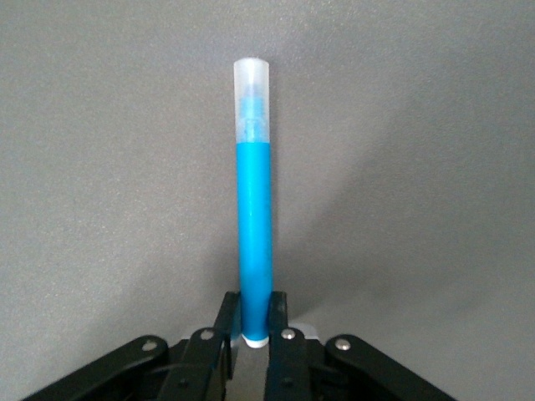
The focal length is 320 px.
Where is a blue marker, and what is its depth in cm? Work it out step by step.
Position in the image: (252, 71)
Edges: (250, 58), (258, 346)
Apparent size = sqrt((258 - 250)^2 + (346 - 58)^2) = 288 px
Real size: about 12.5 cm
Distance = focal length * real size / apparent size = 320 * 12.5 / 288 = 13.9 cm
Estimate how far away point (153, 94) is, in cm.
14.7
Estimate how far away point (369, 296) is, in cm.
16.4
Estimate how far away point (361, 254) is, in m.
0.161
